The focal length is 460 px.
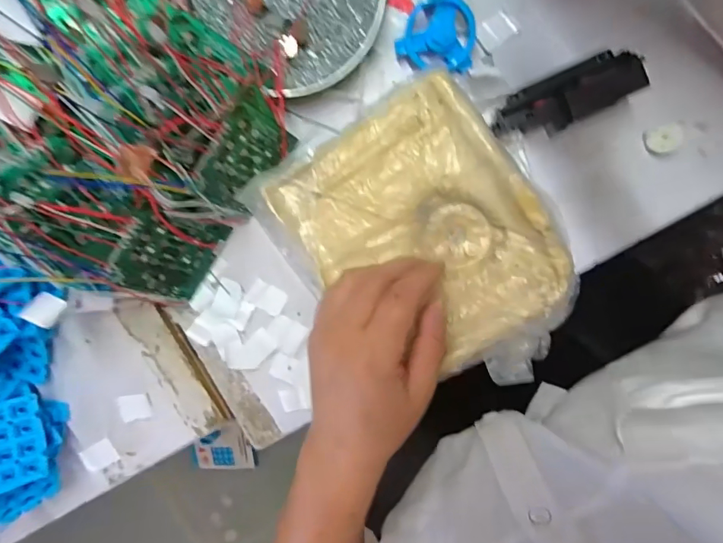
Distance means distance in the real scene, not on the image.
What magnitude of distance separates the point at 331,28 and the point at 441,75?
0.088 m

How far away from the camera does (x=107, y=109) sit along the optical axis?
277 millimetres

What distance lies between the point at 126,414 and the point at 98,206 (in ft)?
0.556

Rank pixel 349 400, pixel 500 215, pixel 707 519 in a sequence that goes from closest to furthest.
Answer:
pixel 707 519, pixel 349 400, pixel 500 215

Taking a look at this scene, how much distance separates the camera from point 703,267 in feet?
3.007

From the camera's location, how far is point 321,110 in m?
0.343

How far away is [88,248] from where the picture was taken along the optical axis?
294 mm

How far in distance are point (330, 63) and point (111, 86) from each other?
144mm

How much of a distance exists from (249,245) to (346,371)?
14.5 cm

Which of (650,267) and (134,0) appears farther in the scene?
(650,267)

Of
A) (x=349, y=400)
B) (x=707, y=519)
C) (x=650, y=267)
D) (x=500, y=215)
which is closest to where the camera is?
(x=707, y=519)

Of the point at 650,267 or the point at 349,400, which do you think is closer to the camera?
the point at 349,400

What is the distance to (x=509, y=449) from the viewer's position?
0.922 ft

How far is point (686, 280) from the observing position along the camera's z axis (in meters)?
0.935

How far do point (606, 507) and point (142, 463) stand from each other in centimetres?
32.7

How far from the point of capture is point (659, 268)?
0.950 metres

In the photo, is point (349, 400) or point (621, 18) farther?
point (621, 18)

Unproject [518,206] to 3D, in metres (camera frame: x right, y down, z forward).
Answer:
(0.103, -0.043, 0.305)

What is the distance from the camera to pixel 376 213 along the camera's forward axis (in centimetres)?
32.1

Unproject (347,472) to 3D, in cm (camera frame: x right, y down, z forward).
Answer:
(-0.8, 12.1, 27.9)

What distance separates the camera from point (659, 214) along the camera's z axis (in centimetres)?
33.2

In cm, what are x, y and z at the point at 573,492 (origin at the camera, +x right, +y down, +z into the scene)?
(11.1, 11.5, 24.1)

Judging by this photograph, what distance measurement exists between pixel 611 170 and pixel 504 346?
14.9cm
